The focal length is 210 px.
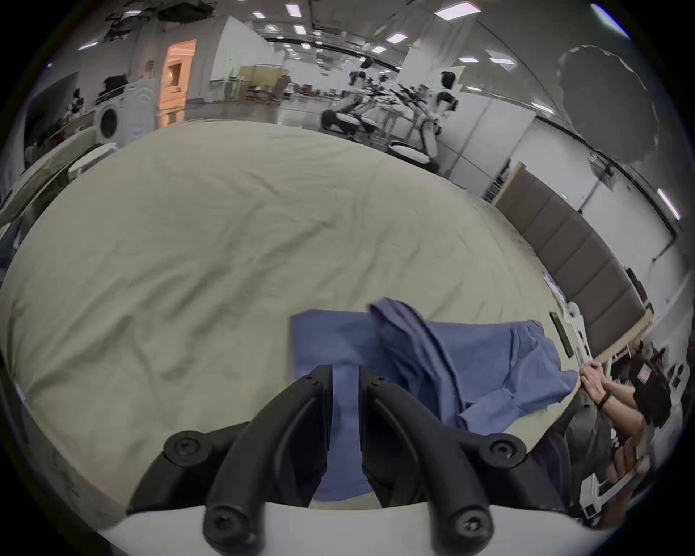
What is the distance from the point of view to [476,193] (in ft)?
8.111

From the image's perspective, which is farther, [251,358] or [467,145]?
[467,145]

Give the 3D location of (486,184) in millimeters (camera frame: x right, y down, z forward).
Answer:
(1963, -1342, 2275)

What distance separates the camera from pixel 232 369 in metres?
0.139

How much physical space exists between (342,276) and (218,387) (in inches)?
6.89

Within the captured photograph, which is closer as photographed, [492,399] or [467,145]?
[492,399]

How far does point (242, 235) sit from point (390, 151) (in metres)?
2.704

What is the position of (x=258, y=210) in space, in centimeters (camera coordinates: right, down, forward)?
(-13.1, -10.1, 27.6)

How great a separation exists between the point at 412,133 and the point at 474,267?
509.9cm

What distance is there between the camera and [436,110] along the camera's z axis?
5.634ft

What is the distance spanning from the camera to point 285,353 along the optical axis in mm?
163

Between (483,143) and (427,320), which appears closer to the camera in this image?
(427,320)

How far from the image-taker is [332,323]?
0.615ft

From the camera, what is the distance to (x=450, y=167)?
3025 millimetres

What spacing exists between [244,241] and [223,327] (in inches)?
4.47

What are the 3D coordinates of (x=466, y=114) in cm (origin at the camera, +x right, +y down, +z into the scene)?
(211.7, -292.2, 246.9)

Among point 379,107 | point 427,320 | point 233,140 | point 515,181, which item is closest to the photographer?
point 427,320

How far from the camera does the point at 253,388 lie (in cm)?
13.5

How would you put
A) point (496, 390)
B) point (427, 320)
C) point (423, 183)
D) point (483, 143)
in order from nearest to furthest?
point (496, 390)
point (427, 320)
point (423, 183)
point (483, 143)

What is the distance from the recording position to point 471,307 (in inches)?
11.41

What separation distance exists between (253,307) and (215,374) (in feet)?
0.235

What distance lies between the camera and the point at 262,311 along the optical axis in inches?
7.09

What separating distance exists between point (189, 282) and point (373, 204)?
14.00 inches
